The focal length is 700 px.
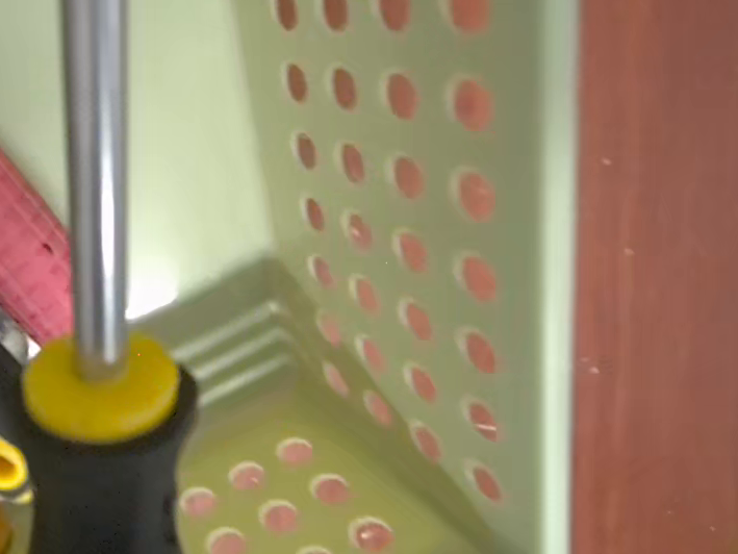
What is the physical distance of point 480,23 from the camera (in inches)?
4.49

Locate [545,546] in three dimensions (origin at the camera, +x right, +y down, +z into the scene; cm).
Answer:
(3.0, 4.7, 15.3)

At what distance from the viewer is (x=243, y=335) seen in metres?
0.194

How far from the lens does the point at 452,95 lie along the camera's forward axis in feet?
0.403

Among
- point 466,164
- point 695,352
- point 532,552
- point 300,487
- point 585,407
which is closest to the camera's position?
point 466,164

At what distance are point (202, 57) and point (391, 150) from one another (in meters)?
0.055

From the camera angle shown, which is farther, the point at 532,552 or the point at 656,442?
the point at 656,442

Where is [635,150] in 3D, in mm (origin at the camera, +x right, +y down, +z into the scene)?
(78, -39, 268)

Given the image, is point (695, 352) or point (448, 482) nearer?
point (448, 482)

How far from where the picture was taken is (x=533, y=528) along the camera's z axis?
0.497 ft

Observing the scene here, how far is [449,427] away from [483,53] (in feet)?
0.240

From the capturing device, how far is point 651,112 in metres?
0.267

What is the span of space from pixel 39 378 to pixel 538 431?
9.7 cm

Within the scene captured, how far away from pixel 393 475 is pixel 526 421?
0.048 metres

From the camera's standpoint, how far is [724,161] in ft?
0.975

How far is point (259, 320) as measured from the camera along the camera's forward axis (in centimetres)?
19.4

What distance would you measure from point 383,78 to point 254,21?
41 mm

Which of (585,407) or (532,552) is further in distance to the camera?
(585,407)

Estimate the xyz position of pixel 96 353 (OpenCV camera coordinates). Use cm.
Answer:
(-2.6, 0.7, 6.5)

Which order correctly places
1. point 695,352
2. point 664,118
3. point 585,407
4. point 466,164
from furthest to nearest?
point 695,352 > point 585,407 > point 664,118 > point 466,164

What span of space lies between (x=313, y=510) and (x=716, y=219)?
19.7 centimetres

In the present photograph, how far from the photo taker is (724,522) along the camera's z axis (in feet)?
1.283

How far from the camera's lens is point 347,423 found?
0.191 m
